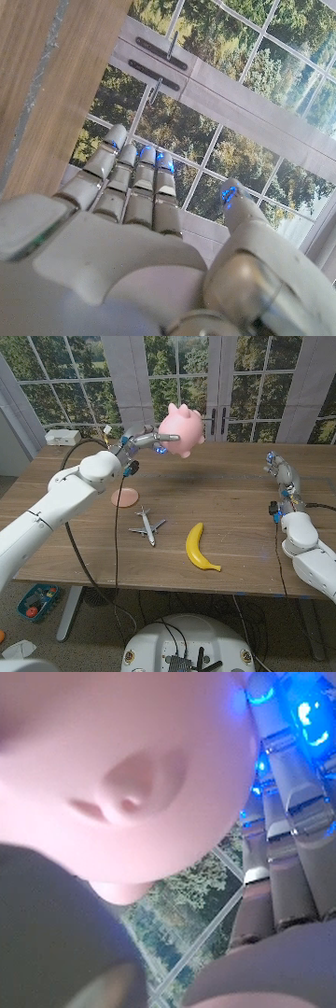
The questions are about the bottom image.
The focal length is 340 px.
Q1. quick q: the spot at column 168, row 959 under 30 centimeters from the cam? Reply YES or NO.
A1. NO

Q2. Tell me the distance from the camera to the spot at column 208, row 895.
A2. 49.1 centimeters

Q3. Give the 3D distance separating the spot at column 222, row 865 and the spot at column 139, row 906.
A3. 13.5 centimeters

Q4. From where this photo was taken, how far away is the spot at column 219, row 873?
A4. 49.0 centimeters

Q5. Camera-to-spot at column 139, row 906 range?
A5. 53.8 centimeters

